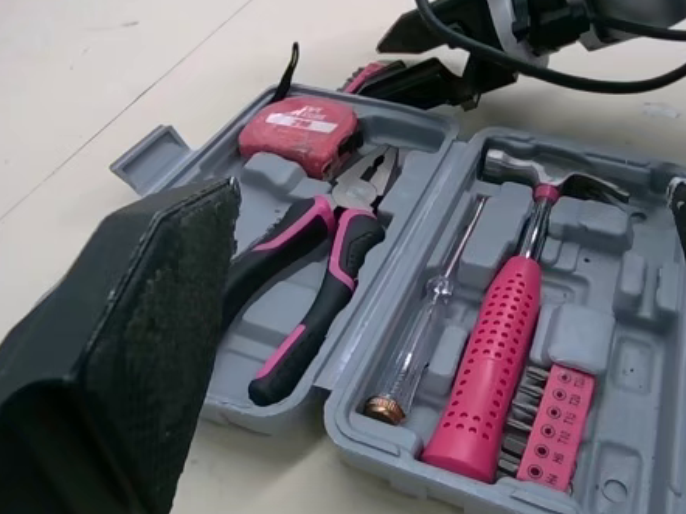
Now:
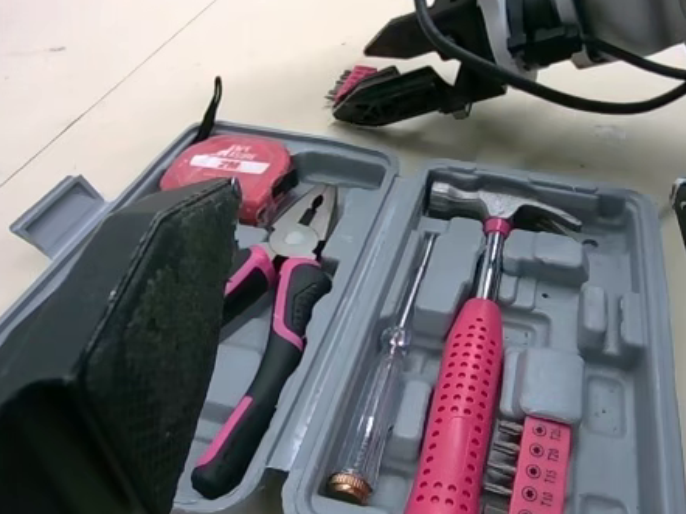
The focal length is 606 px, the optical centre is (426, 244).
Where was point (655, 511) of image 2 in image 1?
[668, 461]
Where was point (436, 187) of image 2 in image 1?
[492, 153]
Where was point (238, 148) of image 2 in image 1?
[310, 109]
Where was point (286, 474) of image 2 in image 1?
[329, 392]
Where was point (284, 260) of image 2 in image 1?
[344, 210]
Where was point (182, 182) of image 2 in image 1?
[259, 137]
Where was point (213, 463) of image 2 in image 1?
[267, 377]
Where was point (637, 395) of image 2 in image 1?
[665, 358]
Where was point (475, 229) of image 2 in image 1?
[525, 194]
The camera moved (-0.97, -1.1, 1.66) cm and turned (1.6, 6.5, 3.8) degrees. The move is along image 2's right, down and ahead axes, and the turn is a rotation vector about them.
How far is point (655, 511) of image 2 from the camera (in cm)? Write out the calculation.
Match in image 1: (668, 461)
Lens distortion: small
Without the rotation = (668, 461) rotated by (-1.6, -6.5, -3.8) degrees = (607, 458)
Disparity in y = 458 − 511 = -53 px
Pixels from centre = 458 − 244 = 214 px
Depth = (focal length × move down − pixels from centre × move ahead) ÷ disparity = (606 × (-1.1) − 214 × 1.66) ÷ (-53) = (-666.6 − 355.24) ÷ (-53) = -1021.84 ÷ (-53) = 19.3 cm
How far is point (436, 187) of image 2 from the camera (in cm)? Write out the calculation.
Match in image 1: (492, 153)
Lens distortion: small
Without the rotation = (492, 153) rotated by (-1.6, -6.5, -3.8) degrees = (417, 169)
Disparity in x = 417 − 436 = -19 px
Pixels from centre = 417 − 426 = -9 px
Depth = (focal length × move right − pixels from centre × move ahead) ÷ disparity = (606 × (-0.97) − (-9) × 1.66) ÷ (-19) = (-587.82 − (-14.94)) ÷ (-19) = -572.88 ÷ (-19) = 30.2 cm
